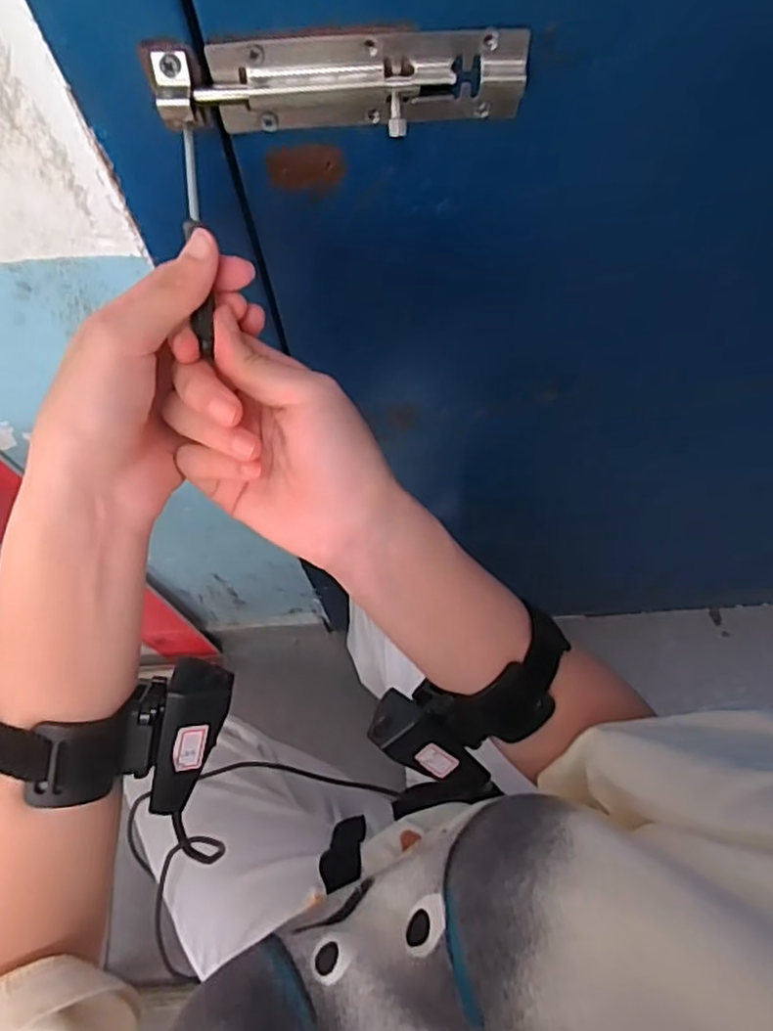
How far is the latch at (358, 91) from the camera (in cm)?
25.7
